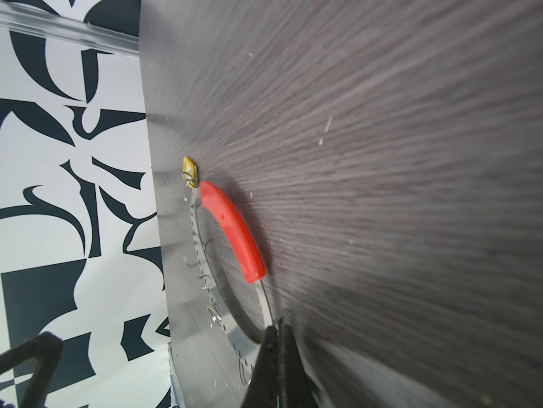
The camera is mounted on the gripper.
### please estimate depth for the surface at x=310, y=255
That's 8.5 cm.

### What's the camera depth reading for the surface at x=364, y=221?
Maybe 6.4 cm.

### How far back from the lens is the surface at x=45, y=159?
It's 51.2 cm away.

